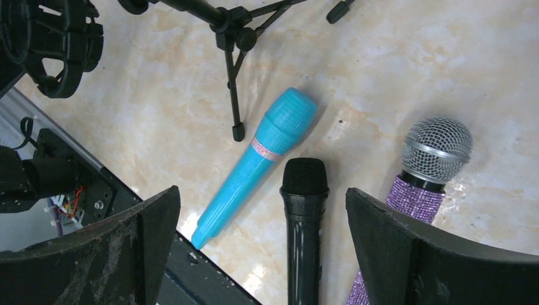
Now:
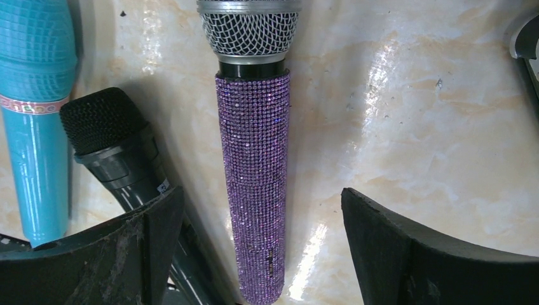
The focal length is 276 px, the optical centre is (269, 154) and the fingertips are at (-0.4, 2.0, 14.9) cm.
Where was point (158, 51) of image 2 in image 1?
[352, 148]
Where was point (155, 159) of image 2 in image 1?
[323, 213]
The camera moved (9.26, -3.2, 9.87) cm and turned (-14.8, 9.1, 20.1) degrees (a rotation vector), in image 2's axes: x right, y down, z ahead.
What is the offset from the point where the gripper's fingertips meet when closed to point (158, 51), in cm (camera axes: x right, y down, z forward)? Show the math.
Match in image 1: (352, 148)
Lens distortion: small
With the camera's turn undone = (352, 148) rotated by (14.8, -9.1, -20.1) degrees = (290, 56)
Parallax in x = 290 − 158 = 132 px
Pixels from centre = 290 − 269 = 21 px
Depth = (focal length × move right − pixels from centre × move ahead) / parallax = (276 × 9.26 − 21 × 9.87) / 132 = (2555.76 − 207.27) / 132 = 2348.49 / 132 = 17.8 cm
Right of the camera = (x − centre x) × depth / focal length = (158 − 269) × 17.8 / 276 = -7.2 cm
Down from the camera = (y − centre y) × depth / focal length = (51 − 154) × 17.8 / 276 = -6.6 cm
Offset = (right, down, depth) − fingertips = (-7.2, -6.6, 17.8) − (-0.4, 2.0, 14.9) = (-6.8, -8.6, 2.9) cm
If I closed now, would that point be between the fingertips? no
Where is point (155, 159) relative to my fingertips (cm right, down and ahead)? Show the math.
Match in image 1: (323, 213)
Lens distortion: small
With the camera's turn undone = (323, 213) rotated by (14.8, -9.1, -20.1) degrees = (283, 128)
Parallax in x = 283 − 155 = 128 px
Pixels from centre = 283 − 269 = 14 px
Depth = (focal length × move right − pixels from centre × move ahead) / parallax = (276 × 9.26 − 14 × 9.87) / 128 = (2555.76 − 138.18) / 128 = 2417.58 / 128 = 18.9 cm
Right of the camera = (x − centre x) × depth / focal length = (155 − 269) × 18.9 / 276 = -7.8 cm
Down from the camera = (y − centre y) × depth / focal length = (159 − 154) × 18.9 / 276 = 0.3 cm
Offset = (right, down, depth) − fingertips = (-7.8, 0.3, 18.9) − (-0.4, 2.0, 14.9) = (-7.4, -1.7, 4.0) cm
If I closed now, would that point be between the fingertips? no
